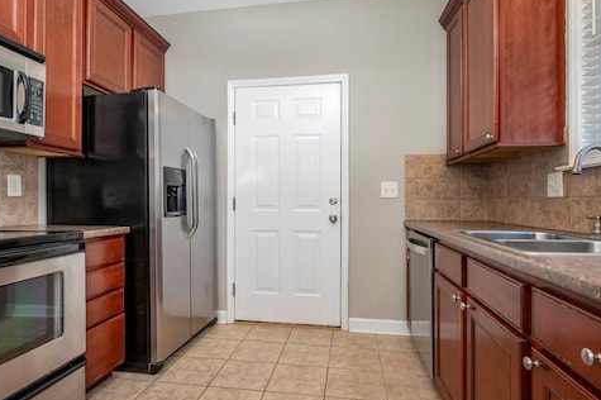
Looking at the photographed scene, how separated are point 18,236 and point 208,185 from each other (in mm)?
1462

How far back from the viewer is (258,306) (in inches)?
115

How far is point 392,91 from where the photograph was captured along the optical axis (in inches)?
111

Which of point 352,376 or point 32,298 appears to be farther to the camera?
point 352,376

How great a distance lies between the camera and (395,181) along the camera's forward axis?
9.17 feet

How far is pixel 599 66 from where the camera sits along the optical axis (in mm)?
1639

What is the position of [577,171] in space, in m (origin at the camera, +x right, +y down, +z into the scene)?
(0.93, -0.09, 1.24)

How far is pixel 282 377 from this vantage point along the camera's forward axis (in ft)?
6.61

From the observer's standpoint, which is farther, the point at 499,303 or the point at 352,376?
the point at 352,376

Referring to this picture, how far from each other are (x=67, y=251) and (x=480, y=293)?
5.51 ft

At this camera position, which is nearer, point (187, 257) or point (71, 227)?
point (71, 227)

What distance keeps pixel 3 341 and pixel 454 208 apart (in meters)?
2.74

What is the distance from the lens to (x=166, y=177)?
2.14m

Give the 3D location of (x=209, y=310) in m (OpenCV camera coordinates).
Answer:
(-0.71, 0.86, 2.72)

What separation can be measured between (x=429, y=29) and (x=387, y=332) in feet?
7.63

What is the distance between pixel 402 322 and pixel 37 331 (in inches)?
92.0

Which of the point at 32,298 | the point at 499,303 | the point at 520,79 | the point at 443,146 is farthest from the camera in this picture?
the point at 443,146

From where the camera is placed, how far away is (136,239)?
2038 millimetres

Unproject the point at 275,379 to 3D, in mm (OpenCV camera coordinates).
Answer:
(-147, 1024, 1998)

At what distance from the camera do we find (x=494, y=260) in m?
1.06

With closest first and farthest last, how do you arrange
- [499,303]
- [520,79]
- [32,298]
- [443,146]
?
[499,303]
[32,298]
[520,79]
[443,146]

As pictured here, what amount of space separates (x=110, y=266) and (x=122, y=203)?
0.37 m

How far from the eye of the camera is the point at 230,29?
9.83 ft
